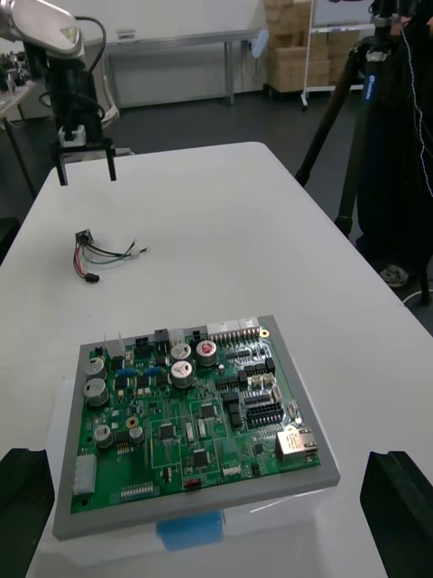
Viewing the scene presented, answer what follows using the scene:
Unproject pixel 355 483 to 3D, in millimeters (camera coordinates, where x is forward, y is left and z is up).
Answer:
(359, -148, -198)

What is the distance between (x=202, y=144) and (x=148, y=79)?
171.0cm

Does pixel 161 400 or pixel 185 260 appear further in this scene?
pixel 185 260

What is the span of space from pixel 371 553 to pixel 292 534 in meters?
0.069

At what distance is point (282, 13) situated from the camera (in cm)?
407.8

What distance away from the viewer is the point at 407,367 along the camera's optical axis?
0.461 metres

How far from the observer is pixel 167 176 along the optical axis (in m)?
1.044

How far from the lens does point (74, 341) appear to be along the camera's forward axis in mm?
541

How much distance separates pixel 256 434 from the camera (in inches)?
10.39

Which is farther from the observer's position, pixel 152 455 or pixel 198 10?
pixel 198 10

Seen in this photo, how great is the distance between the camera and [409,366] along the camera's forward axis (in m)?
0.462

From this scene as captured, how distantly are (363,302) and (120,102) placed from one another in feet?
15.966

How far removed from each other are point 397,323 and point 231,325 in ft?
1.036

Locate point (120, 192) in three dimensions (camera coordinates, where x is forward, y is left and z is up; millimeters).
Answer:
(972, 250, 267)

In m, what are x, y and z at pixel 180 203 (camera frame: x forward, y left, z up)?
(0.894, 0.077, 0.217)

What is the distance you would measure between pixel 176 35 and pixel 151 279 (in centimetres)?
467.4

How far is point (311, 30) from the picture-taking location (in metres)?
3.996

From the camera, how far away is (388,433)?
39.6 cm

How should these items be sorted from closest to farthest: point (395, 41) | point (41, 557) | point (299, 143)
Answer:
point (41, 557), point (395, 41), point (299, 143)

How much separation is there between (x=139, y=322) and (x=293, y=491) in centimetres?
37.7

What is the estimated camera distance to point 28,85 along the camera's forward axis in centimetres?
270.1

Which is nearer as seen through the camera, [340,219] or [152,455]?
[152,455]

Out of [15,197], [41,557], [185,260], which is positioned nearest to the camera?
[41,557]
